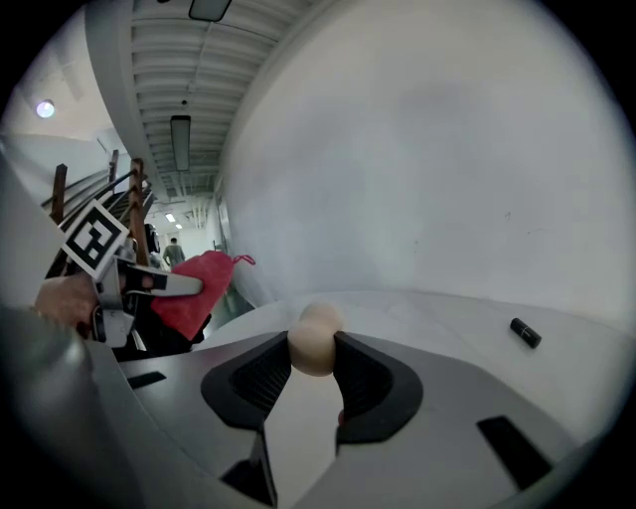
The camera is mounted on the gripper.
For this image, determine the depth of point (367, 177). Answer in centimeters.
44.1 cm.
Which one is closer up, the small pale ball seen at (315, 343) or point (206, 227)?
The small pale ball seen at (315, 343) is closest.
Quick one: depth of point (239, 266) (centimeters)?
Depth: 210.6 cm.
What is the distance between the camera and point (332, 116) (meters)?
It's roughly 0.462 m from the lens.
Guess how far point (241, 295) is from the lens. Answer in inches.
Point (241, 295) sits about 103.7 in away.
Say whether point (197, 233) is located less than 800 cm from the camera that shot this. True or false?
True
